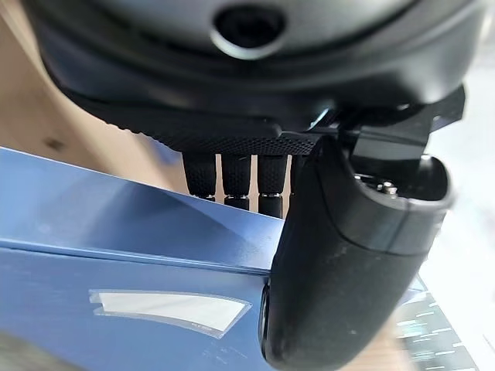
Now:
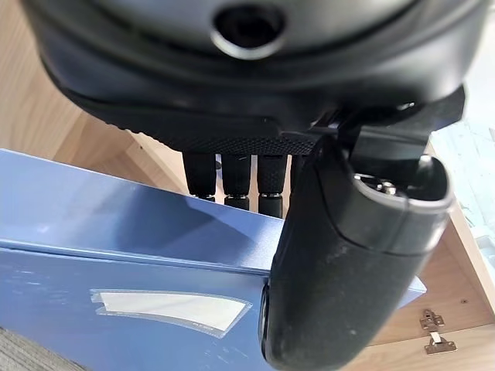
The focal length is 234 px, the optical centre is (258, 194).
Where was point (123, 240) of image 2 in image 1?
moved
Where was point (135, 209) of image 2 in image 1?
on the gripper
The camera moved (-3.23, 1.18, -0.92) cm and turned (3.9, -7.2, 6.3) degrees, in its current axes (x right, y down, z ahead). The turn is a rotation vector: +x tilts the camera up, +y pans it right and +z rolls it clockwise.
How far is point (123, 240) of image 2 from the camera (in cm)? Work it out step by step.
Same point in image 1: it moved, so can't triangulate
Estimated depth ≈ 9.1 cm
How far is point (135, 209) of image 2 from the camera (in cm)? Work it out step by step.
Same point in image 1: it moves with the camera, so can't triangulate
Estimated depth ≈ 10.4 cm
